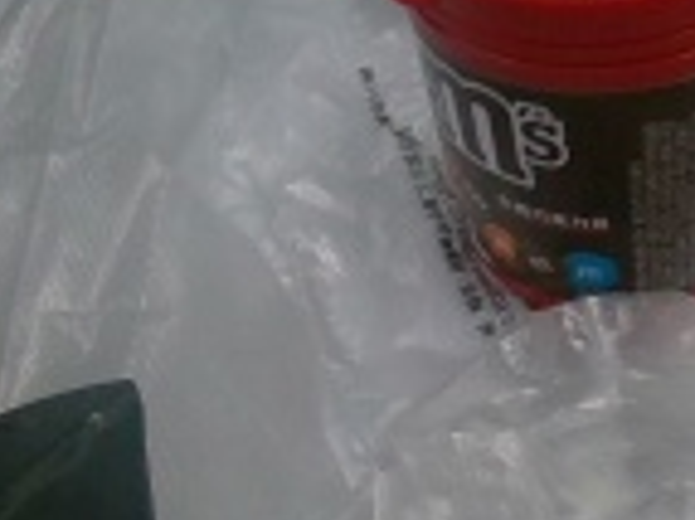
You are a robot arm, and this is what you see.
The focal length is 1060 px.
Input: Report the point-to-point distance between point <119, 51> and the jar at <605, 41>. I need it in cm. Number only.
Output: 9.1
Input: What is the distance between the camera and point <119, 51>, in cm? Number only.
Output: 19.6
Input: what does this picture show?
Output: a blurry close-up of a brown m&m's container with a red lid among crinkled clear plastic, with a dark object in the bottom left corner.
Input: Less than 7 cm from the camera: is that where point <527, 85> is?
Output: no
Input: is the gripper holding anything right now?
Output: nothing that can be seen
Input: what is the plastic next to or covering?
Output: the clear plastic is next to the m&m's container and covers its lower part.
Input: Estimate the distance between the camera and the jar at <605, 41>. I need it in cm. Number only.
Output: 14.0
